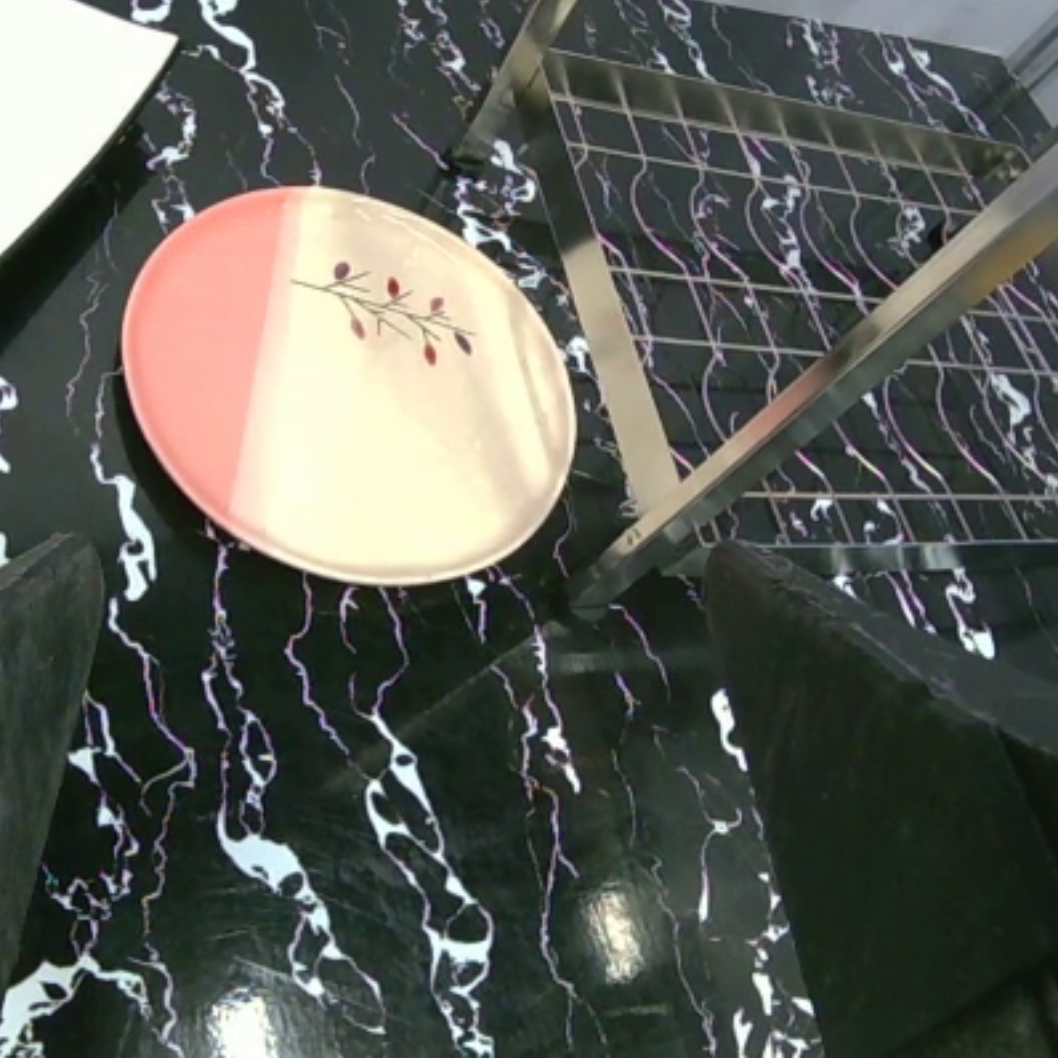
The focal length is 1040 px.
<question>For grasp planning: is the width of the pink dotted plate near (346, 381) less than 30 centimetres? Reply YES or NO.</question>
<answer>YES</answer>
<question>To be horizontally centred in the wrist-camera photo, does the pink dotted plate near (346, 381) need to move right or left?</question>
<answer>right</answer>
